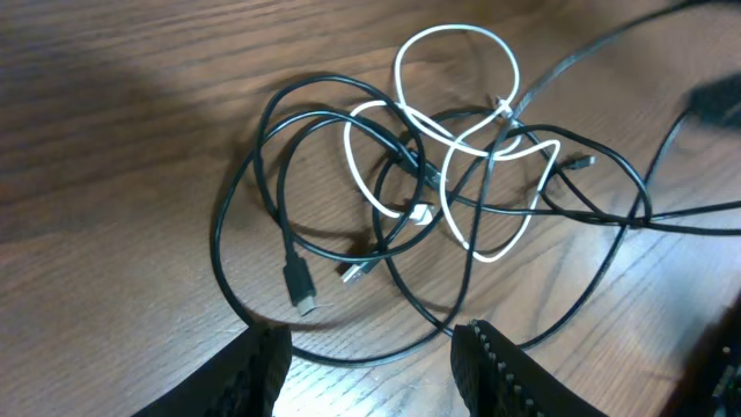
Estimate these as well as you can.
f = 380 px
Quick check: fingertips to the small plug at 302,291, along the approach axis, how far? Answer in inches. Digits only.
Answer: 4.3
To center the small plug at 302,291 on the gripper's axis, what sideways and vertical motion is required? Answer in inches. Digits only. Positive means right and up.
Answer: [-1.6, -2.8]
